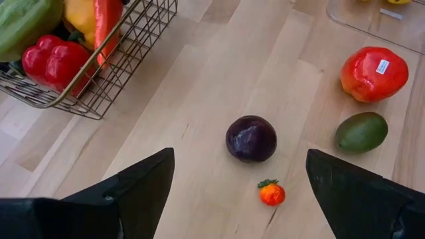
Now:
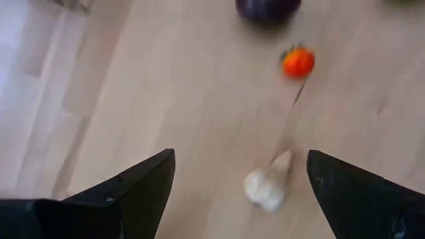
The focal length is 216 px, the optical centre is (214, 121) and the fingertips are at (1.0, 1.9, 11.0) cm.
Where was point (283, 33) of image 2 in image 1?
[261, 166]
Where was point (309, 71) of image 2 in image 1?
[279, 203]
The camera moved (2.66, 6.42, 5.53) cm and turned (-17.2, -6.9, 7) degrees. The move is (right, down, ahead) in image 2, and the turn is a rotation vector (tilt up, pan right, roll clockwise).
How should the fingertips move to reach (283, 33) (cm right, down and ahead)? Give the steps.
In image 1: (261, 166)
Lens distortion: small
Without the rotation = (261, 166) rotated by (17.2, 6.9, -7) degrees = (290, 93)
Parallax in y = 93 - 33 = 60 px
Pixels from centre = 93 - 121 = -28 px
Depth = (focal length · move down - pixels from centre · move ahead) / parallax = (216 · 6.42 - (-28) · 5.53) / 60 = (1386.72 - (-154.84)) / 60 = 1541.56 / 60 = 25.7 cm
Right of the camera ≈ 8.3 cm
Down from the camera ≈ -10.6 cm
Offset = (right, down, depth) - fingertips = (8.3, -10.6, 25.7) - (1.0, 1.9, 11.0) = (7.3, -12.5, 14.7) cm
Between the fingers? no
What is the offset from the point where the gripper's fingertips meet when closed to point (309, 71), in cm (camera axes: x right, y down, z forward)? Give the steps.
In image 1: (279, 203)
Lens distortion: small
Without the rotation = (279, 203) rotated by (17.2, 6.9, -7) degrees = (309, 127)
Parallax in y = 127 - 71 = 56 px
Pixels from centre = 127 - 121 = 6 px
Depth = (focal length · move down - pixels from centre · move ahead) / parallax = (216 · 6.42 - 6 · 5.53) / 56 = (1386.72 - 33.18) / 56 = 1353.54 / 56 = 24.2 cm
Right of the camera = (x - centre x) · depth / focal length = (309 - 214) · 24.2 / 216 = 10.6 cm
Down from the camera = (y - centre y) · depth / focal length = (71 - 121) · 24.2 / 216 = -5.6 cm
Offset = (right, down, depth) - fingertips = (10.6, -5.6, 24.2) - (1.0, 1.9, 11.0) = (9.6, -7.5, 13.2) cm
Between the fingers? no
